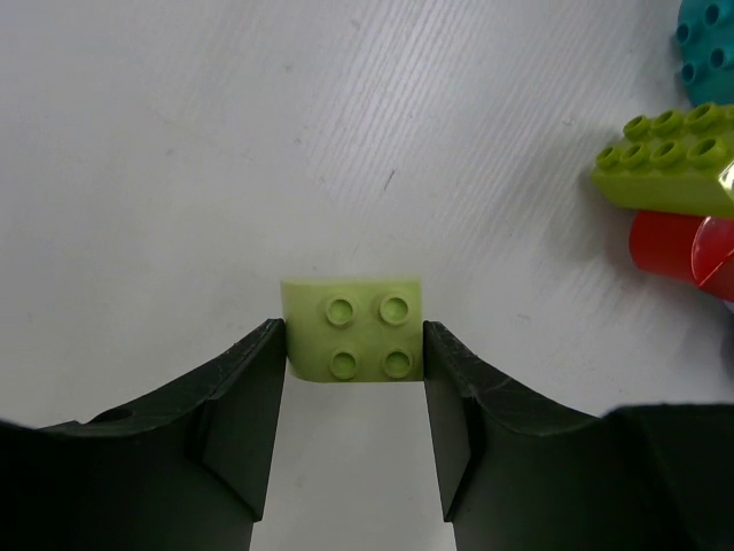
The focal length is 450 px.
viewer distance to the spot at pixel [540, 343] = 20.7cm
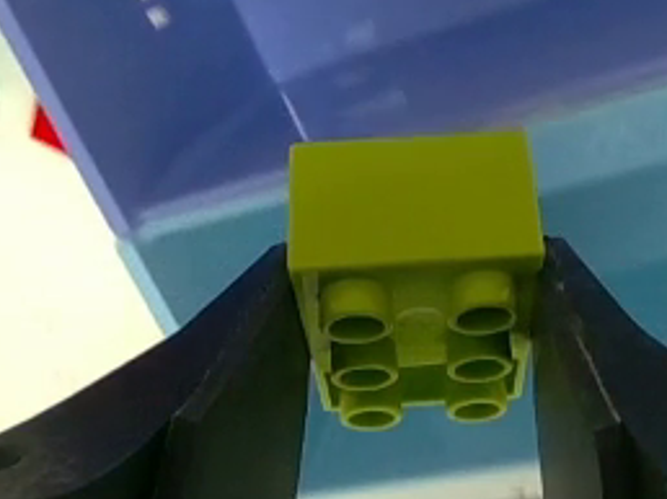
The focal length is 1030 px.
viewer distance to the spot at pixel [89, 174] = 20.8cm
